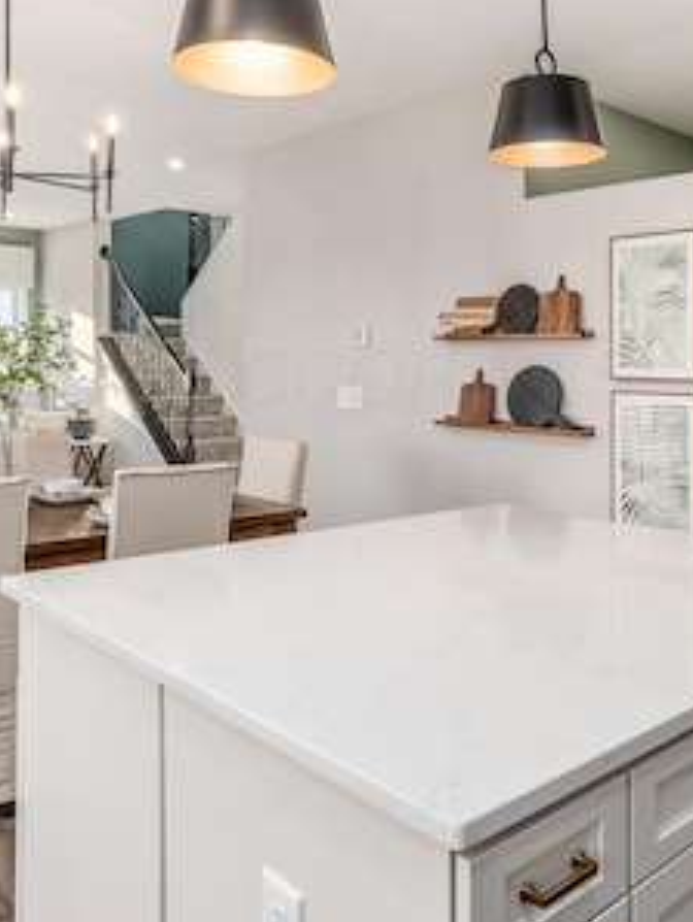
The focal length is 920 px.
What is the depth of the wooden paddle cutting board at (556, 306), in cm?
416.4
